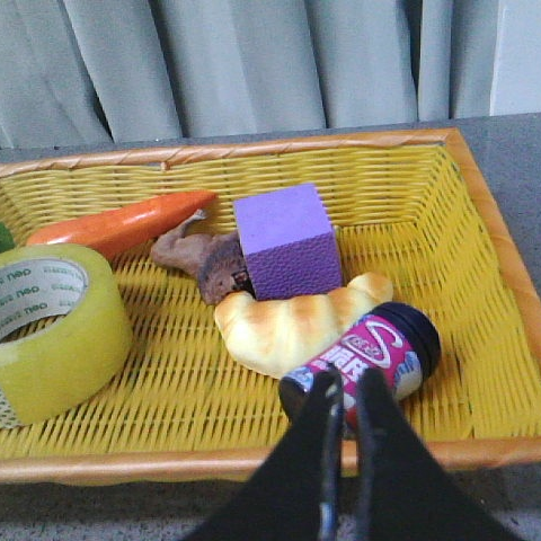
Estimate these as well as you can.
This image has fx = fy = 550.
Image up/down needed from the tool axis for the yellow basket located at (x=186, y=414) = Down.
sideways offset of the yellow basket from fingertips = 3.5 in left.
the yellow basket ahead of fingertips along the gripper's axis = 6.8 in.
